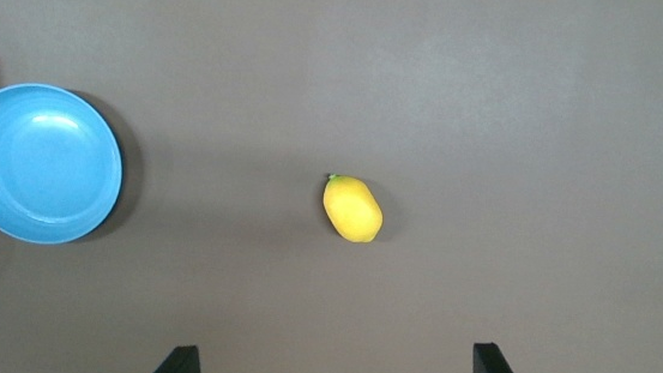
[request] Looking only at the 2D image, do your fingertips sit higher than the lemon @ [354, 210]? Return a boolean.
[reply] False
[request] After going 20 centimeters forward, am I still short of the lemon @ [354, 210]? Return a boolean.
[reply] True
